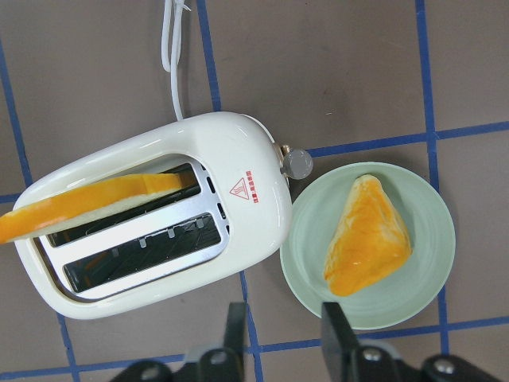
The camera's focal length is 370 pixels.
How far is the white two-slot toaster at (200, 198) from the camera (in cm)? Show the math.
Real span ≈ 24.5 cm
Endpoints: (24, 266), (308, 157)
Span in pixels = √((308 − 24)² + (266 − 157)²) = 304 px
Depth = focal length × real span ÷ span in pixels = 370 × 24.5 ÷ 304 = 29.8 cm
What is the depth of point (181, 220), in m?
0.288
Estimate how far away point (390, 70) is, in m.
0.412
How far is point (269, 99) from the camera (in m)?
0.423
